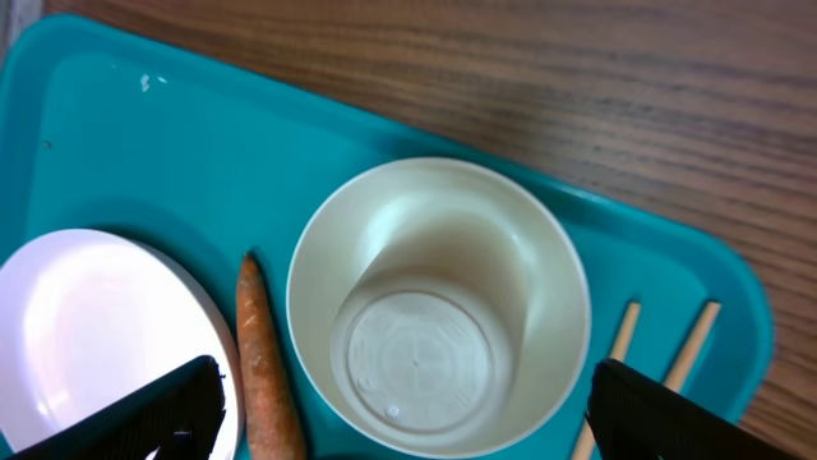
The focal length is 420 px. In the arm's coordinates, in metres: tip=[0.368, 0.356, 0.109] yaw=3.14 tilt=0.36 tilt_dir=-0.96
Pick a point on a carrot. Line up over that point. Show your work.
Carrot: at (273, 427)
Going straight down, the gripper lands at: (422, 340)
Offset right in the picture ≈ -0.087 m
Offset up in the picture ≈ -0.081 m
Picture right, in the arm's axes = (cos(yaw), sin(yaw)) = (cos(3.14), sin(3.14)) = (-1.000, 0.002)
Picture up, in the arm's axes = (-sin(yaw), cos(yaw)) = (-0.002, -1.000)
Move = offset right × picture right + offset up × picture up = -0.087 × (-1.000, 0.002) + (-0.081) × (-0.002, -1.000) = (0.087, 0.081) m
Target = tip + move = (0.368, 0.356) + (0.087, 0.081) = (0.455, 0.437) m
Length of the move = √(0.087² + 0.081²) = 0.119 m
Lined up before the move (within 0.02 m)? 0.119 ≥ 0.02, so no
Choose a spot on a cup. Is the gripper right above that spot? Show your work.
Cup: at (438, 299)
Going straight down, the gripper lands at: (422, 340)
Offset right in the picture ≈ 0.005 m
Offset up in the picture ≈ 0.013 m
Picture right, in the arm's axes = (cos(yaw), sin(yaw)) = (cos(3.14), sin(3.14)) = (-1.000, 0.002)
Picture up, in the arm's axes = (-sin(yaw), cos(yaw)) = (-0.002, -1.000)
Move = offset right × picture right + offset up × picture up = 0.005 × (-1.000, 0.002) + 0.013 × (-0.002, -1.000) = (-0.005, -0.013) m
Target = tip + move = (0.368, 0.356) + (-0.005, -0.013) = (0.363, 0.343) m
Length of the move = √((-0.005)² + (-0.013)²) = 0.014 m
Lined up (within 0.02 m)? 0.014 < 0.02, so yes
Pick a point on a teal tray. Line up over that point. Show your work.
Teal tray: at (169, 151)
Going straight down, the gripper lands at: (422, 340)
Offset right in the picture ≈ -0.162 m
Offset up in the picture ≈ 0.059 m
Picture right, in the arm's axes = (cos(yaw), sin(yaw)) = (cos(3.14), sin(3.14)) = (-1.000, 0.002)
Picture up, in the arm's axes = (-sin(yaw), cos(yaw)) = (-0.002, -1.000)
Move = offset right × picture right + offset up × picture up = -0.162 × (-1.000, 0.002) + 0.059 × (-0.002, -1.000) = (0.162, -0.059) m
Target = tip + move = (0.368, 0.356) + (0.162, -0.059) = (0.530, 0.297) m
Length of the move = √(0.162² + (-0.059)²) = 0.172 m
Lined up before the move (within 0.02 m)? 0.172 ≥ 0.02, so no
